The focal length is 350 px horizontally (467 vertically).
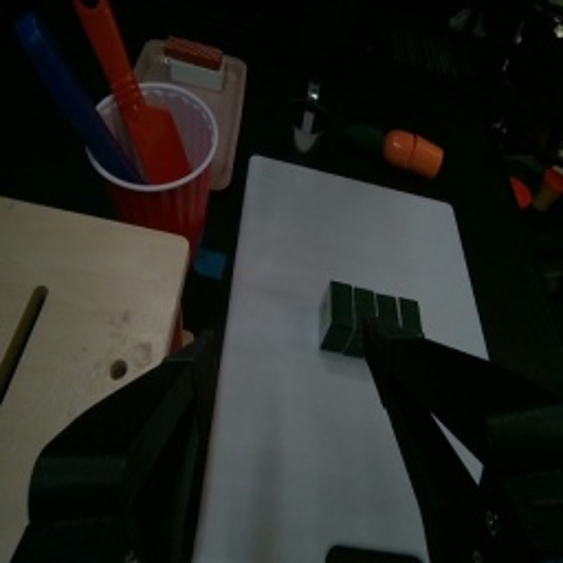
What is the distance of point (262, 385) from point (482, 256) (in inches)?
11.77

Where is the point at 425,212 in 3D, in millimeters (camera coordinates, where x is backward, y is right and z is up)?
(-427, 178, 67)

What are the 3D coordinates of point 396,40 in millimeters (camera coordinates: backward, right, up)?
(-607, 203, 325)

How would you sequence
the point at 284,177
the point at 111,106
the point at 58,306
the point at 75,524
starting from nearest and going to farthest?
the point at 75,524 < the point at 58,306 < the point at 111,106 < the point at 284,177

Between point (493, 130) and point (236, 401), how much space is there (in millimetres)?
515

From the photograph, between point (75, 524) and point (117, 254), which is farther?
point (117, 254)

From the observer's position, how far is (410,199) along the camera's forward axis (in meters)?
0.433

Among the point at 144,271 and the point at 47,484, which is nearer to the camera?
the point at 47,484

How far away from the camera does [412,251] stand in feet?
1.293

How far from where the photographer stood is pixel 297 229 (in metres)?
0.381

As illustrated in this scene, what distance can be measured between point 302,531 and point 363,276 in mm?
197

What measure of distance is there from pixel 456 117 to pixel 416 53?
0.428ft

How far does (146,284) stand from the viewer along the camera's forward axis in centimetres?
20.4

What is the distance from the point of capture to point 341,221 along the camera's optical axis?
39.7 centimetres

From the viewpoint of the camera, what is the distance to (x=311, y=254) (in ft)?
1.211

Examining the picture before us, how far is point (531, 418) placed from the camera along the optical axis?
73mm

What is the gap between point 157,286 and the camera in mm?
204
